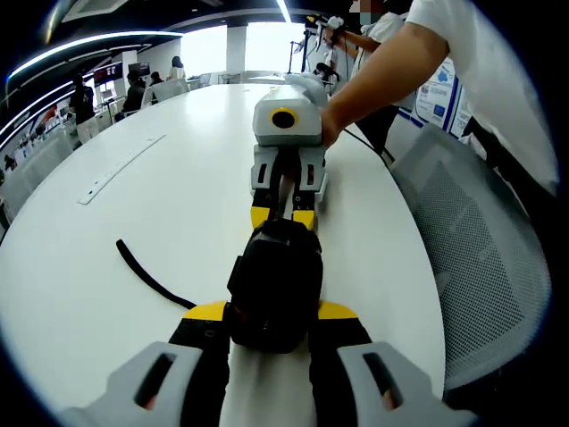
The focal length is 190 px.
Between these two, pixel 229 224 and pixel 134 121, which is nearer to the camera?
pixel 229 224

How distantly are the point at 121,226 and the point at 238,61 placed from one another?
5.937m

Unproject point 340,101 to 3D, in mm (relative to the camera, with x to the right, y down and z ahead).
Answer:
(96, -188, 266)

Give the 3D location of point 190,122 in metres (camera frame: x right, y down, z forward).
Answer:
(-0.293, -0.288, 0.491)

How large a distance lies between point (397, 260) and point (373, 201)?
11.1 centimetres

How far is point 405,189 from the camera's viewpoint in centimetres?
32.2

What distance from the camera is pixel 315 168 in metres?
0.209

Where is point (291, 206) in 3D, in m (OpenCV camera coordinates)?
(0.009, -0.009, 0.246)

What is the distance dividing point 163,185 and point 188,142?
17.5 cm

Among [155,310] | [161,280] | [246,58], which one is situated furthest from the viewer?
[246,58]

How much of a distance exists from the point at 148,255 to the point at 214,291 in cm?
9.2

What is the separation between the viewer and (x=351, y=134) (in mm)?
508

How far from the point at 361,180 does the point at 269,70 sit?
5.525 metres

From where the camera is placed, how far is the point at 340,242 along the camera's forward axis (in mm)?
211

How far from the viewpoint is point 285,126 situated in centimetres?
18.5

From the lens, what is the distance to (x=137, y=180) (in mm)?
261

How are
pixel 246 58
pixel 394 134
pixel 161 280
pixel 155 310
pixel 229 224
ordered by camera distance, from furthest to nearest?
pixel 246 58
pixel 394 134
pixel 229 224
pixel 161 280
pixel 155 310

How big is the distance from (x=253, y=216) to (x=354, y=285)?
0.128 meters

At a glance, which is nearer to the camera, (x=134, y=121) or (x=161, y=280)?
(x=161, y=280)

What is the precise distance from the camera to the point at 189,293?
147 millimetres

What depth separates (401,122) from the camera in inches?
71.15

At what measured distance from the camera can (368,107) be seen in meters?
0.266
